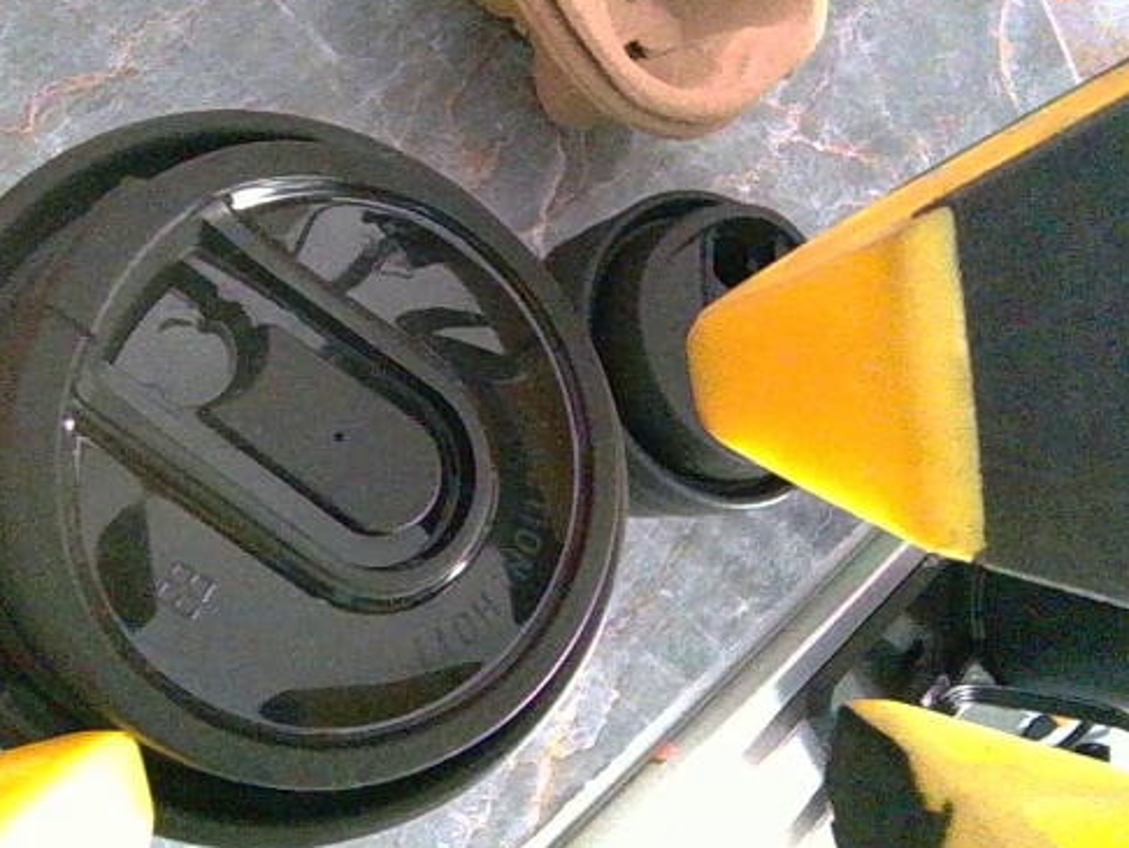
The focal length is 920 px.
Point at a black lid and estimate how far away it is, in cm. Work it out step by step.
Position in the image: (189, 470)
Edge pixels: (174, 165), (336, 836)
Size in pixels = √((336 − 174)² + (836 − 165)²) = 690 px
Actual size ≈ 8.2 cm
Distance = focal length × actual size ÷ size in pixels = 920 × 8.2 ÷ 690 = 10.9 cm
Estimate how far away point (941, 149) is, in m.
0.377
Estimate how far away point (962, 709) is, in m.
0.320
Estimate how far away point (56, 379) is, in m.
0.097
